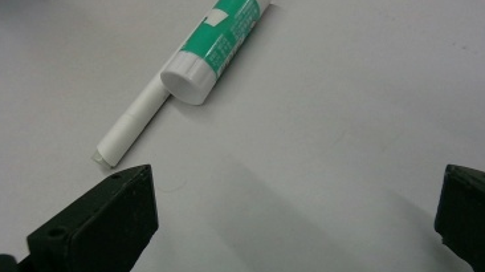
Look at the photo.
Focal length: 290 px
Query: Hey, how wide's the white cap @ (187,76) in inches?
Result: 0.9 inches.
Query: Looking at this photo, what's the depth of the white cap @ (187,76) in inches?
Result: 5.6 inches.
